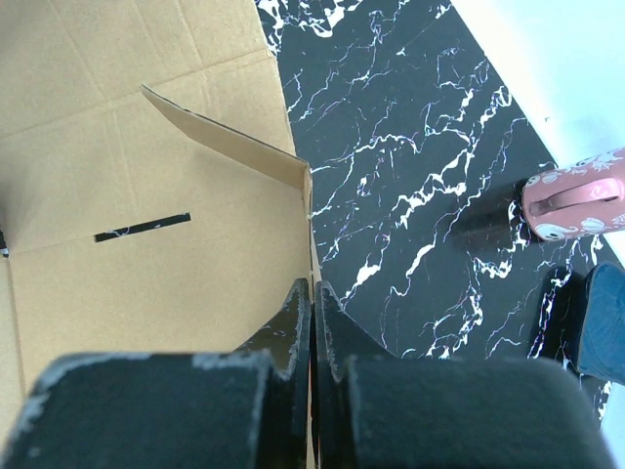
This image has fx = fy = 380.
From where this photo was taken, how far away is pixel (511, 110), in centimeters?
Pixel (511, 110) appears at a camera distance of 48.8 cm.
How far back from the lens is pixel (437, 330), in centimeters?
From the viewpoint of this photo, pixel (437, 330) is 36.7 cm away.
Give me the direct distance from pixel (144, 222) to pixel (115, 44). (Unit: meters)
The distance of pixel (144, 222) from pixel (115, 44) is about 0.089 m.
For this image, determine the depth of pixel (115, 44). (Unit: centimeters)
In camera coordinates, pixel (115, 44) has a depth of 18.8 cm.
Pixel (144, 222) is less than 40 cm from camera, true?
Yep.
